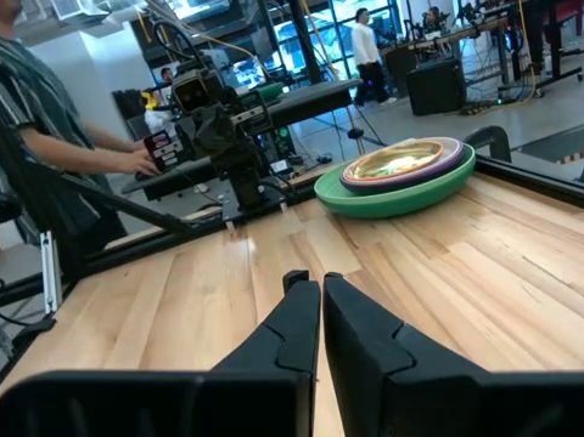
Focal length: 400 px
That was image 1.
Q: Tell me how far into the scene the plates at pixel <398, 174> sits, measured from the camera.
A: 58cm
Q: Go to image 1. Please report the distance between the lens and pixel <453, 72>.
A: 447cm
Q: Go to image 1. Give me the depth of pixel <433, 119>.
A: 458cm
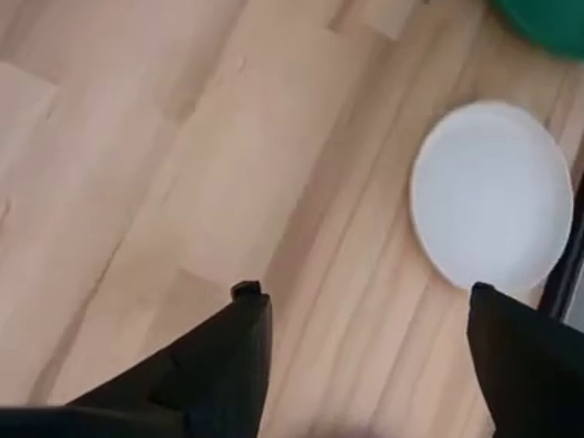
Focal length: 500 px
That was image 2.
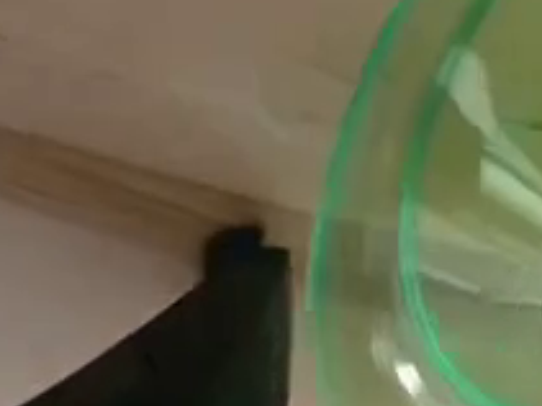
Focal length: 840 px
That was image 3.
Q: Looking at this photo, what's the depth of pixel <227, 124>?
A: 11cm
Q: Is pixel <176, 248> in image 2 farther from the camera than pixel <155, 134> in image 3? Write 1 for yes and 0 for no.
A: 1
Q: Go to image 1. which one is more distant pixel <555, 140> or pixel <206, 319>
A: Pixel <555, 140>
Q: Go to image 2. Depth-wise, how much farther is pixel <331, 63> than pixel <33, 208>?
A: 7cm
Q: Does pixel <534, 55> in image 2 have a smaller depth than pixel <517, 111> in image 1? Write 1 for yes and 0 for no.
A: 1
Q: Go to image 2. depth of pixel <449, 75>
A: 48cm
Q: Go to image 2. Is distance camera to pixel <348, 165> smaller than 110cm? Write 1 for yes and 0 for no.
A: 1
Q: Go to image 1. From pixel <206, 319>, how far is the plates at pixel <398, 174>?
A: 34cm
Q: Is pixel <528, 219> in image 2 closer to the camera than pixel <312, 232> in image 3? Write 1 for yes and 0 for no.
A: 0
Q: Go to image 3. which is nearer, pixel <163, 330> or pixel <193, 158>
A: Pixel <163, 330>
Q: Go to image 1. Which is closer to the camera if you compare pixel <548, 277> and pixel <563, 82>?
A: Pixel <548, 277>
